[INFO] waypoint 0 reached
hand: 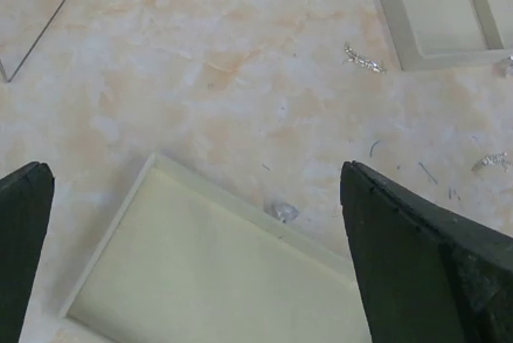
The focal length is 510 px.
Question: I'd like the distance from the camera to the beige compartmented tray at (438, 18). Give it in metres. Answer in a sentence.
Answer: Its depth is about 0.51 m.

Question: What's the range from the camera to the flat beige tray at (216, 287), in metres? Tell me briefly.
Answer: Depth: 0.38 m.

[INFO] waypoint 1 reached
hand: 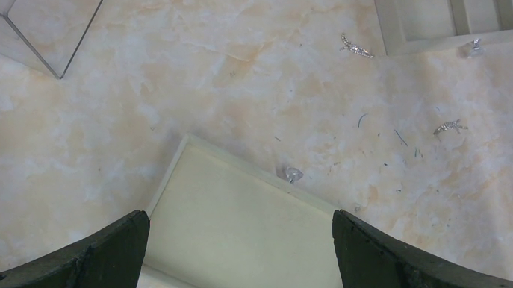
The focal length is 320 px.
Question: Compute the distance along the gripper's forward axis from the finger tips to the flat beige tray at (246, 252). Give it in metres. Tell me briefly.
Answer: 0.07 m forward.

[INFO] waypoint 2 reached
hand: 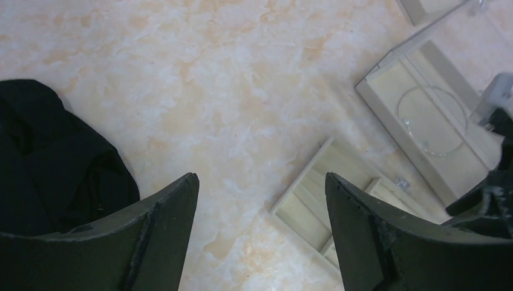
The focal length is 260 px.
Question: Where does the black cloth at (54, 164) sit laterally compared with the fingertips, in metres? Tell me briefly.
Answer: Looks like 0.22 m left.

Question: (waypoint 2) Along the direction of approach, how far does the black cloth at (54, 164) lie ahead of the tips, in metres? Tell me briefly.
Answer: Approximately 0.08 m.

